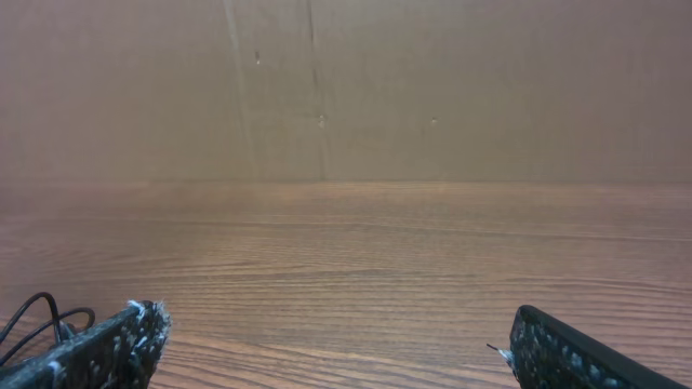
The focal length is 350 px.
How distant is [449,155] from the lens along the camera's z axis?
594mm

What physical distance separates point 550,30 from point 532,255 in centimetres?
32.2

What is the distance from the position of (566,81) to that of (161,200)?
69.4 centimetres

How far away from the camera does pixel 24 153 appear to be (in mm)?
782

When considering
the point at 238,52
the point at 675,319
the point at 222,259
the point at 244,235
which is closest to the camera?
the point at 675,319

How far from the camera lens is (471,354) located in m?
0.29

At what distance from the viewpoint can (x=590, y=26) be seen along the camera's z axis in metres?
0.48

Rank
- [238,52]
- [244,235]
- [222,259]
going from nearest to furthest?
[222,259]
[244,235]
[238,52]

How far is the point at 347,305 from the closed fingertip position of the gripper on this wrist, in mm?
275

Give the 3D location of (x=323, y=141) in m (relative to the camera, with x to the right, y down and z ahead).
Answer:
(-0.035, -0.092, 0.627)

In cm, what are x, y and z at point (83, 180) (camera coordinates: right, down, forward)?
(-57.7, -2.6, 77.4)

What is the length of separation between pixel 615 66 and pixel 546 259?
0.32 metres

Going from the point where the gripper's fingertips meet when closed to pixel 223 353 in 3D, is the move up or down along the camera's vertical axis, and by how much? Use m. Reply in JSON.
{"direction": "down", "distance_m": 0.110}

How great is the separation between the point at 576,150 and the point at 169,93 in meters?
0.71

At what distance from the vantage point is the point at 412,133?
0.59 metres

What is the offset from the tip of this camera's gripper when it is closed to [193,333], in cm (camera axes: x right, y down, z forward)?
(-14.6, 10.2, 24.5)

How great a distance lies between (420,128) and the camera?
58.4 centimetres

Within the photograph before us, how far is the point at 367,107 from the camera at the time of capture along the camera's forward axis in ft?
1.93

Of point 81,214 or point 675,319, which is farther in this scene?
point 81,214

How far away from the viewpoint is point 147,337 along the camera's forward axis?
0.08 m

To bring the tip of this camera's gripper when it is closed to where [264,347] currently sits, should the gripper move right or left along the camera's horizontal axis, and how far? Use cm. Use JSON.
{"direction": "left", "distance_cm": 7.1}

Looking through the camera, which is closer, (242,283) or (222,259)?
(242,283)

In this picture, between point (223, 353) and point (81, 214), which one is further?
point (81, 214)

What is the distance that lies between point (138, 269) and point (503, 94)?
22.55 inches

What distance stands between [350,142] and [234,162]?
0.24 meters

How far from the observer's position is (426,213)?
51.4cm

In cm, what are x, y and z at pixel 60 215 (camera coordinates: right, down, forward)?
(-50.1, 4.1, 61.6)
